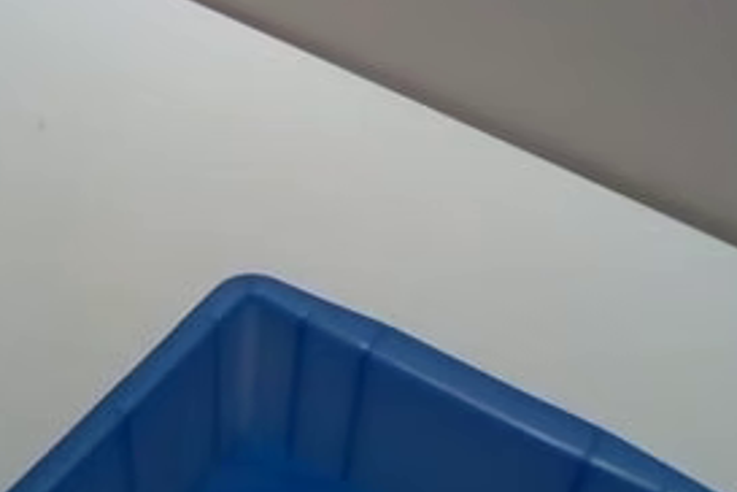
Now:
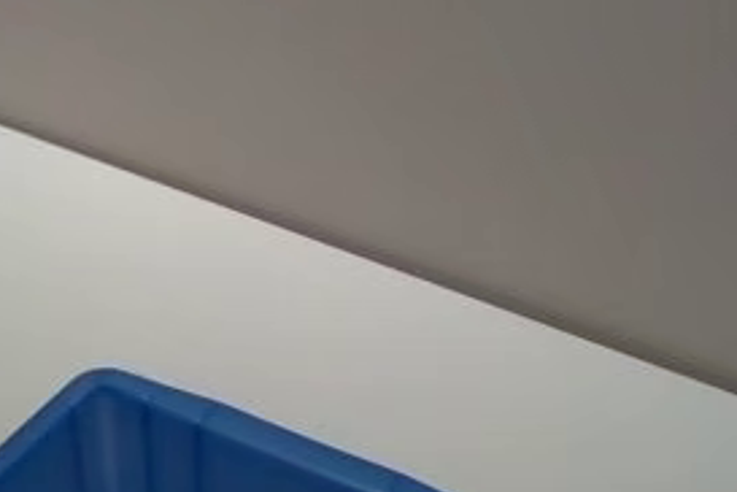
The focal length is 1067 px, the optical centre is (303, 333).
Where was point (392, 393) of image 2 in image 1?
[548, 305]
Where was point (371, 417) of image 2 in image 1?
[525, 332]
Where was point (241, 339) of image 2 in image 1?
[376, 229]
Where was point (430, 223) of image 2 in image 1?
[595, 108]
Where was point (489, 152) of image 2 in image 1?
[683, 32]
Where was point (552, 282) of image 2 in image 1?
[732, 188]
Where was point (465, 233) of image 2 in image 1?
[635, 124]
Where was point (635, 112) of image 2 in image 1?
out of view
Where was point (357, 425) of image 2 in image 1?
[510, 341]
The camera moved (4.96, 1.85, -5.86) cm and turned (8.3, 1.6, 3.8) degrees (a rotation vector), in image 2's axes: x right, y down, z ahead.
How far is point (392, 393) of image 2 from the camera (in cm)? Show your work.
In image 1: (548, 305)
Lens distortion: small
Without the rotation = (548, 305) rotated by (-8.3, -1.6, -3.8) degrees = (521, 445)
Disparity in x = 521 - 392 = 129 px
Pixels from centre = 521 - 303 = 218 px
Depth = (focal length * move right - pixels from centre * move ahead) / disparity = (1067 * 4.96 - 218 * (-5.86)) / 129 = (5292.32 - (-1277.48)) / 129 = 6569.8 / 129 = 50.9 cm
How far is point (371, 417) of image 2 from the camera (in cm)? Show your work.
In image 1: (525, 332)
Lens distortion: small
Without the rotation = (525, 332) rotated by (-8.3, -1.6, -3.8) degrees = (501, 473)
Disparity in x = 501 - 371 = 130 px
Pixels from centre = 501 - 303 = 198 px
Depth = (focal length * move right - pixels from centre * move ahead) / disparity = (1067 * 4.96 - 198 * (-5.86)) / 130 = (5292.32 - (-1160.28)) / 130 = 6452.6 / 130 = 49.6 cm
